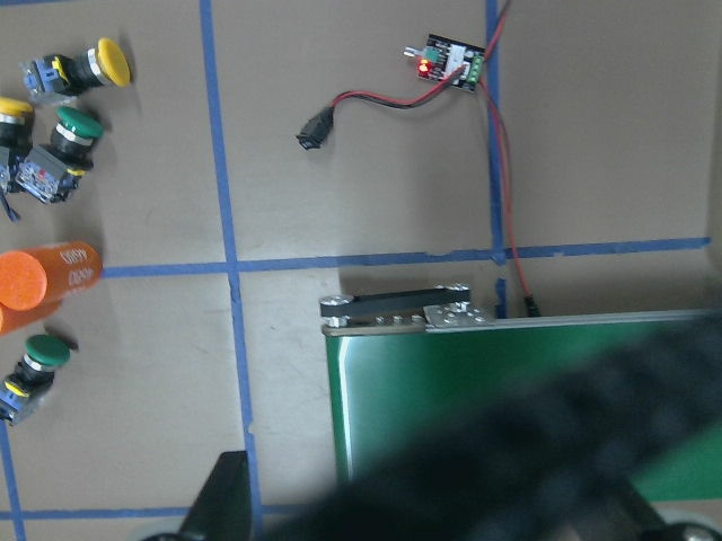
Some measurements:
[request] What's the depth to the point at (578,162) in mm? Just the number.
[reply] 451
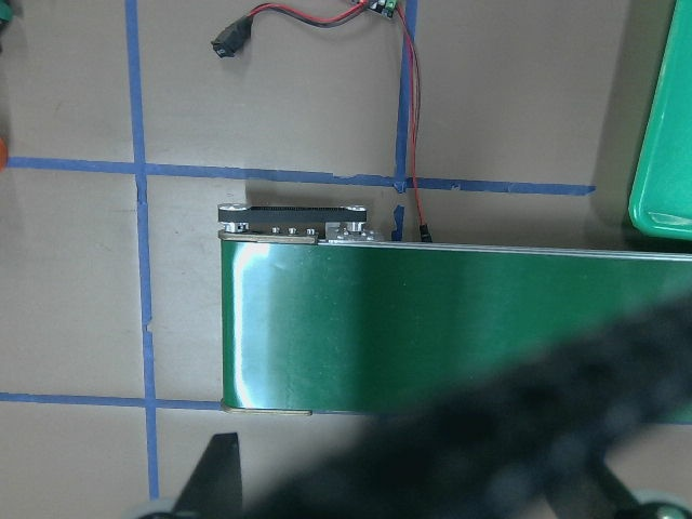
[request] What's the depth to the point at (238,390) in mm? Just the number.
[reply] 433
